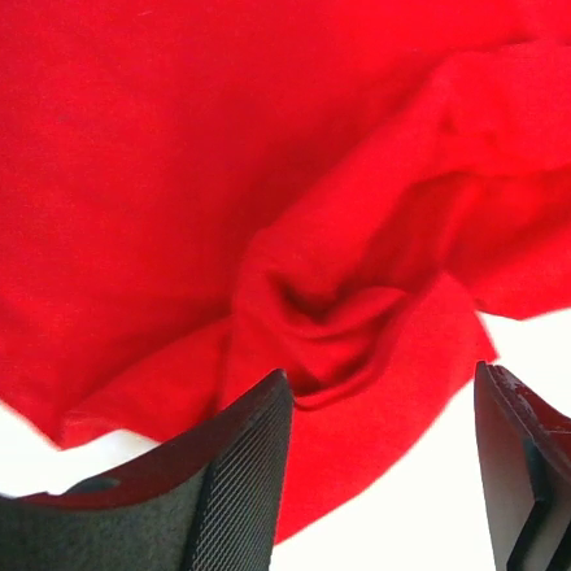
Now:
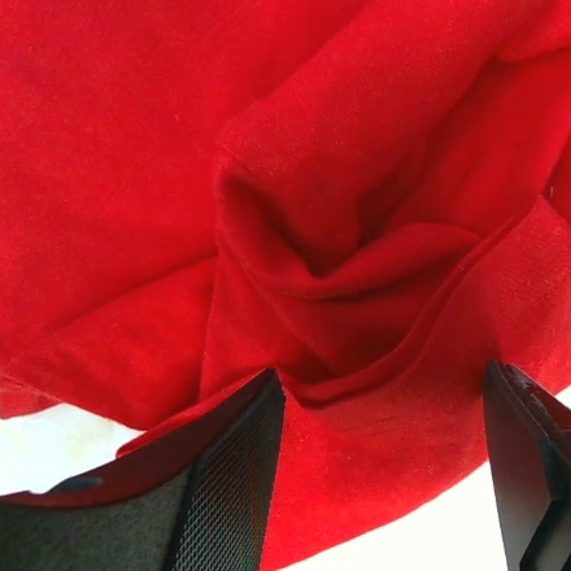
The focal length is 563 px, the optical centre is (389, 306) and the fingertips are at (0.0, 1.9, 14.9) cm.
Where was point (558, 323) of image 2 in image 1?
[460, 346]
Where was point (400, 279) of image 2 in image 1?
[359, 318]
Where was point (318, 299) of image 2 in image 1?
[313, 340]
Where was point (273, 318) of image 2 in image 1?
[282, 355]
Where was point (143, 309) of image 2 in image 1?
[175, 357]
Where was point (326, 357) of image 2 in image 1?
[318, 377]
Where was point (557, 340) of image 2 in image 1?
[460, 357]
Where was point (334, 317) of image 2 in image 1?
[323, 344]
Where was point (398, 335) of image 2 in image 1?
[362, 360]
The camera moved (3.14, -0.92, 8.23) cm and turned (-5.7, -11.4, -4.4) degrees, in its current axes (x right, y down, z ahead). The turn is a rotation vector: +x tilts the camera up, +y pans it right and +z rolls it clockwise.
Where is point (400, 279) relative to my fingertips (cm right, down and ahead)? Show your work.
Match in image 1: (359, 318)
Lens distortion: small
Corrected for the turn = (359, 318) rotated by (5.7, 11.4, 4.4) degrees = (473, 264)
Parallax in x = 473 - 400 = 73 px
Pixels from centre = 473 - 389 = 84 px
Depth = (focal length * move right - pixels from centre * move ahead) / parallax = (563 * 3.14 - 84 * 8.23) / 73 = (1767.82 - 691.32) / 73 = 1076.5 / 73 = 14.7 cm
Right of the camera = (x - centre x) * depth / focal length = (400 - 389) * 14.7 / 563 = 0.3 cm
Down from the camera = (y - centre y) * depth / focal length = (279 - 306) * 14.7 / 563 = -0.7 cm
Offset = (right, down, depth) - fingertips = (0.3, -0.7, 14.7) - (0.0, 1.9, 14.9) = (0.3, -2.6, -0.2) cm
Would the fingertips close on that exact spot? no
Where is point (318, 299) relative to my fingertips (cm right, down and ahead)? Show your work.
Match in image 1: (313, 340)
Lens distortion: small
Corrected for the turn = (313, 340) rotated by (5.7, 11.4, 4.4) degrees = (425, 282)
Parallax in x = 425 - 318 = 107 px
Pixels from centre = 425 - 389 = 36 px
Depth = (focal length * move right - pixels from centre * move ahead) / parallax = (563 * 3.14 - 36 * 8.23) / 107 = (1767.82 - 296.28) / 107 = 1471.54 / 107 = 13.8 cm
Right of the camera = (x - centre x) * depth / focal length = (318 - 389) * 13.8 / 563 = -1.7 cm
Down from the camera = (y - centre y) * depth / focal length = (299 - 306) * 13.8 / 563 = -0.2 cm
Offset = (right, down, depth) - fingertips = (-1.7, -0.2, 13.8) - (0.0, 1.9, 14.9) = (-1.7, -2.1, -1.1) cm
Would the fingertips close on that exact spot? no
